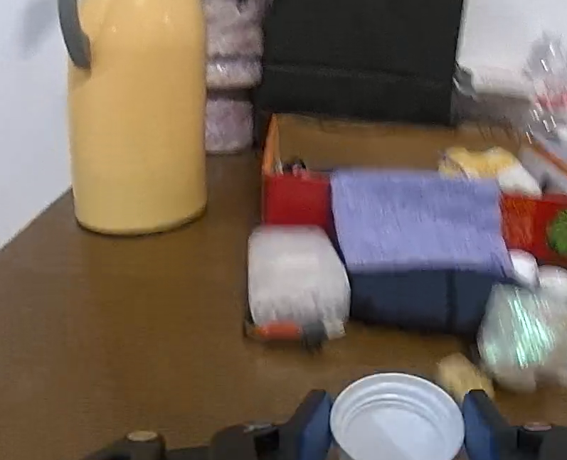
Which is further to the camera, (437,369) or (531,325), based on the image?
(437,369)

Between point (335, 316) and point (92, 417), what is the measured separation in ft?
0.542

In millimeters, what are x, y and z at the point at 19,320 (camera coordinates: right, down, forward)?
(-199, 60, 354)

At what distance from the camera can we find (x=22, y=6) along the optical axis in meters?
0.770

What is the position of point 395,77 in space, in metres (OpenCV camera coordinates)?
(0.139, -0.200, 0.659)

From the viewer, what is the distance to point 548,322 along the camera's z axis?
0.267m

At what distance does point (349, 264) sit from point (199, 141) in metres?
0.223

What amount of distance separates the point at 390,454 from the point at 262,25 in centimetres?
63.7

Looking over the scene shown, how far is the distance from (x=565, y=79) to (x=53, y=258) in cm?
72.5

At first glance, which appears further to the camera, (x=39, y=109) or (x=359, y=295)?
(x=39, y=109)

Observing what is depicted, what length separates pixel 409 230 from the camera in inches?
15.60

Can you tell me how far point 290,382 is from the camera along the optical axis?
303 mm

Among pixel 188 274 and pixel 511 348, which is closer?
pixel 511 348

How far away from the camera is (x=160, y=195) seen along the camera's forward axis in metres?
0.480

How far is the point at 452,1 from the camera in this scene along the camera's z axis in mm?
607

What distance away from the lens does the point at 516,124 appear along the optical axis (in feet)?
2.188

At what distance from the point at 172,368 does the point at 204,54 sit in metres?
0.303

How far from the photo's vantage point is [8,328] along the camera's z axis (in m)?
0.342

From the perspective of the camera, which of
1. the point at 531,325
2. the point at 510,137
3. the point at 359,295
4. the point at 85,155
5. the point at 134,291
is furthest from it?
the point at 510,137

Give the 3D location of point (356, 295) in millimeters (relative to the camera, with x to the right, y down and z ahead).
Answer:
(48, 43, 346)

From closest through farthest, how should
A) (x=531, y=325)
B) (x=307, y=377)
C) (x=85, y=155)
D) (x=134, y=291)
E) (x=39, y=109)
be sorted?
(x=531, y=325), (x=307, y=377), (x=134, y=291), (x=85, y=155), (x=39, y=109)

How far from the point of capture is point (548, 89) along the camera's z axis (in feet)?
2.285

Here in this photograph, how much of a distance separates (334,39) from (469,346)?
1.502ft
